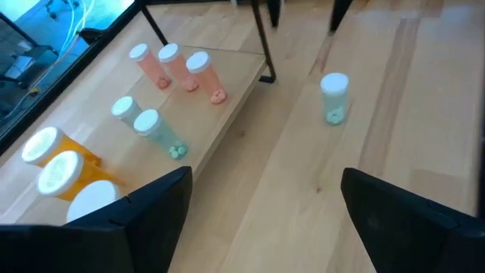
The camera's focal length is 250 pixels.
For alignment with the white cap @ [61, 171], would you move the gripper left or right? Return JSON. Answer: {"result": "left"}
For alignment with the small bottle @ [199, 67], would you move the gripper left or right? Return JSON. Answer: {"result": "left"}
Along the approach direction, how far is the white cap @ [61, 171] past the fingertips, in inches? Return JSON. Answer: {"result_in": 4.0}
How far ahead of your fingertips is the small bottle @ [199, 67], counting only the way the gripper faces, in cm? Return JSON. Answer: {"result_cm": 16.9}
